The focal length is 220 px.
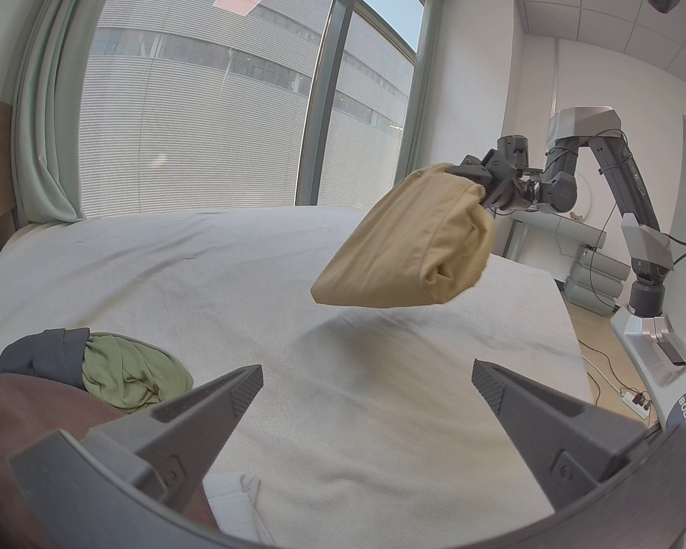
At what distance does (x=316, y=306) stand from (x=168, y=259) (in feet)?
1.238

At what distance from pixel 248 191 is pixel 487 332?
1376 mm

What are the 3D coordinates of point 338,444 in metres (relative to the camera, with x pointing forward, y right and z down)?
(0.200, -0.007, 0.173)

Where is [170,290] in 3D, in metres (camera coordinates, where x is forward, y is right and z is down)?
(0.363, -0.320, 0.036)

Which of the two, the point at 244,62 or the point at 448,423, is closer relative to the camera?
the point at 448,423

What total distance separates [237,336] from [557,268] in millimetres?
3001

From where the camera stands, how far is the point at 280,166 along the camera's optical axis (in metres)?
1.342

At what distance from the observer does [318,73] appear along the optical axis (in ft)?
3.788

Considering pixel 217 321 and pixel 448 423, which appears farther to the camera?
pixel 217 321

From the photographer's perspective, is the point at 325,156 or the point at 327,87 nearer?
the point at 327,87

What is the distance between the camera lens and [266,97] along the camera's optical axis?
1065 mm

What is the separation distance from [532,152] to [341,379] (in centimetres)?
286.5

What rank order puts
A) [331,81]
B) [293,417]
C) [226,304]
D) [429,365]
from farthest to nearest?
[331,81], [226,304], [429,365], [293,417]

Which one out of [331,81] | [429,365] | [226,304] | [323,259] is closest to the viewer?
[429,365]

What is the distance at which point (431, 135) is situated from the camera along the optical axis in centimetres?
179.2

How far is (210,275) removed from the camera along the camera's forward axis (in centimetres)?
44.1

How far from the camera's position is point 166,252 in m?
0.492

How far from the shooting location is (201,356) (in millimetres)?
263

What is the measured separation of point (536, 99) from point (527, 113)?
21.9cm

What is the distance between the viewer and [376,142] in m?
1.718

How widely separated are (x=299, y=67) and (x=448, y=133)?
1.415m

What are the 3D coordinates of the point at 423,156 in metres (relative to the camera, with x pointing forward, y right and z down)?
(1.903, 0.771, -1.137)

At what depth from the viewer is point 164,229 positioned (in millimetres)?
643
